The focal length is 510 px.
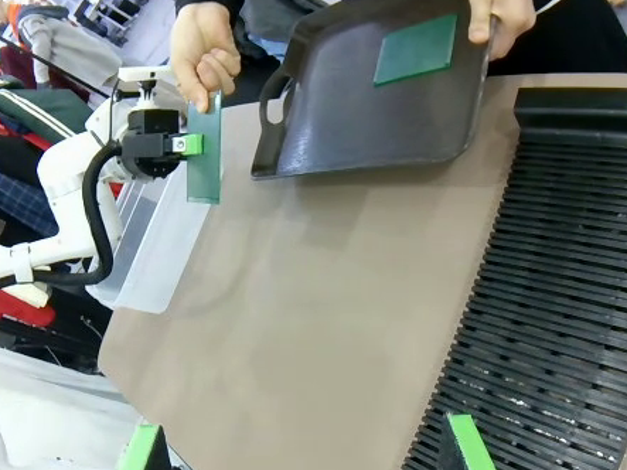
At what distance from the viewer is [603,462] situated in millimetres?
308

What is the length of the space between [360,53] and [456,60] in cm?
18.3

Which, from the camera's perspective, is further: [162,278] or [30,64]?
[30,64]

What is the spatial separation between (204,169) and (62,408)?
5.475 feet

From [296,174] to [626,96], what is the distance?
0.444m

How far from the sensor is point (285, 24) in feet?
6.212

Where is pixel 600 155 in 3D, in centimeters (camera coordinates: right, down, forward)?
(26.0, -7.8, 41.3)

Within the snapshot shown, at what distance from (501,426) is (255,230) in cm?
49.3

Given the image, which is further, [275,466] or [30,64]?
[30,64]

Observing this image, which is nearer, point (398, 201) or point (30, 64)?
point (398, 201)

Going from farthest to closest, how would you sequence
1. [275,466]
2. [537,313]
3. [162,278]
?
1. [162,278]
2. [275,466]
3. [537,313]

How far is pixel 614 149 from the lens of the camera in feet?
1.329

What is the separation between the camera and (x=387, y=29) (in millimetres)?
671

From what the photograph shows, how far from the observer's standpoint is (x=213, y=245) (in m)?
0.848

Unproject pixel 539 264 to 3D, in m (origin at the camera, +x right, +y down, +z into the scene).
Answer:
(0.198, 0.022, 0.418)

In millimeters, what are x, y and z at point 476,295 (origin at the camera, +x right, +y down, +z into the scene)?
(149, 53, 450)

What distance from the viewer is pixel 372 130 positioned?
0.638 metres

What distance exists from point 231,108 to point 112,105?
38.8cm

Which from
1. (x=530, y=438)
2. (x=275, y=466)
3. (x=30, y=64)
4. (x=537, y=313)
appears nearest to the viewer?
(x=530, y=438)

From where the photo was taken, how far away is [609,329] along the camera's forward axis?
0.350 metres

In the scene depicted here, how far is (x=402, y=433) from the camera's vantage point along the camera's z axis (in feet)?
1.514

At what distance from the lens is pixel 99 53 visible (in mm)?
2929

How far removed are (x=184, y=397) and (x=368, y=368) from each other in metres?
0.349
